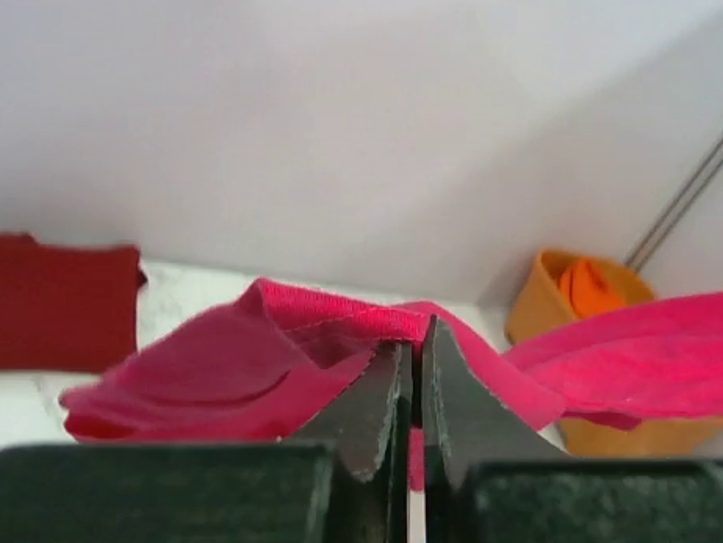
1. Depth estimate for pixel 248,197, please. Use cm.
90.4 centimeters
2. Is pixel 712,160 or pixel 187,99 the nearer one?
pixel 187,99
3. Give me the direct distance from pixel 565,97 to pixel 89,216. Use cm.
70.2 centimeters
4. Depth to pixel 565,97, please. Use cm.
89.2 centimeters
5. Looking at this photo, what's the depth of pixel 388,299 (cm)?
109.1 centimeters
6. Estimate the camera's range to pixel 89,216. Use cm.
87.6 centimeters
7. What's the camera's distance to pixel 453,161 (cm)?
93.2 centimeters
